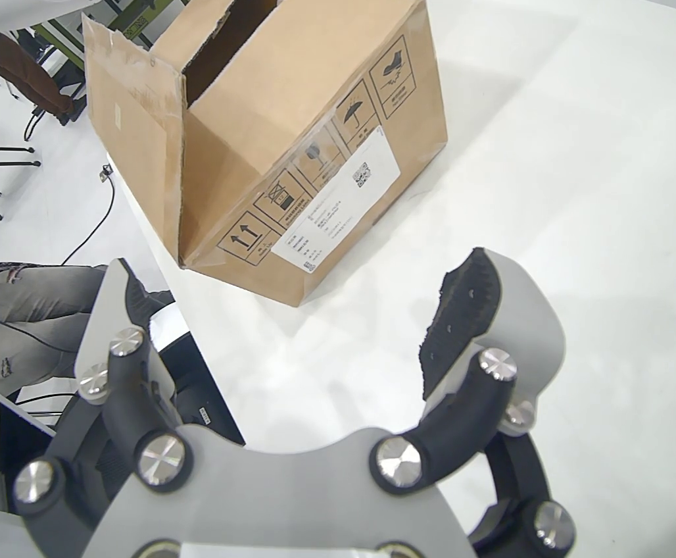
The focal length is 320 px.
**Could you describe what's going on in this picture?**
A grey and black two-fingered gripper is held open over a white table where an open brown carton with printed handling symbols sits, with part of a person in grey jeans visible at the left.

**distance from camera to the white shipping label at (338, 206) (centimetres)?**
Roughly 27.0 centimetres.

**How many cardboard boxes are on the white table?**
There is one cardboard box on the table.

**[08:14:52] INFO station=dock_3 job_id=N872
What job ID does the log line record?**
Job ID N872

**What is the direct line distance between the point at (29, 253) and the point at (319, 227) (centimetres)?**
Roughly 242.0 centimetres.

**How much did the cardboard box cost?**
I can't tell the box's price from a photo.

